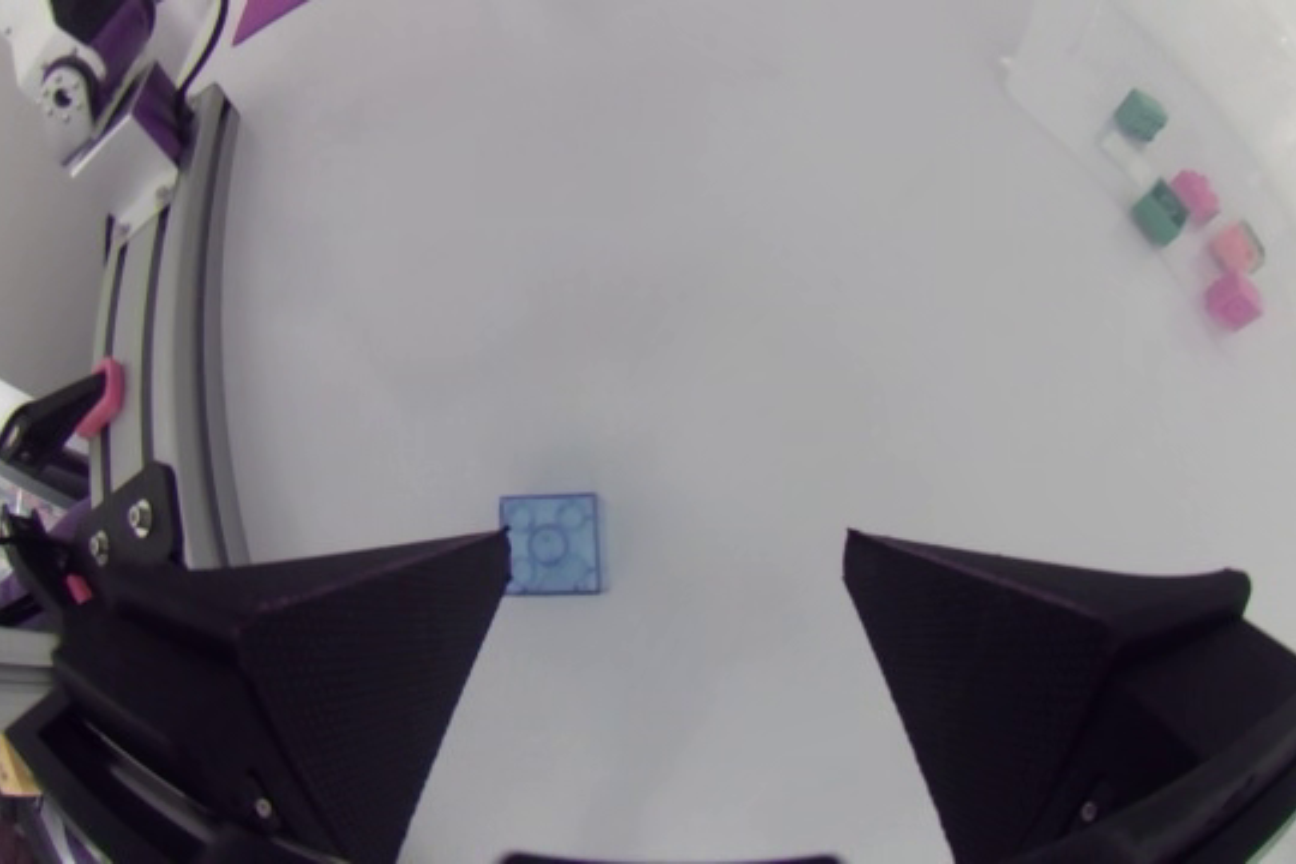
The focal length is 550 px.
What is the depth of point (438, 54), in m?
0.258
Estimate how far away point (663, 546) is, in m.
0.178
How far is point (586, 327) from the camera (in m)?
0.201
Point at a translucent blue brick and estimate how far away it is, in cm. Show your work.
Pixel: (548, 519)
Edges: (548, 494), (552, 593)
Apparent size = √((552 - 548)² + (593 - 494)²) = 99 px
True size ≈ 3.0 cm
Depth = focal length · true size / apparent size = 550 · 3.0 / 99 = 16.7 cm
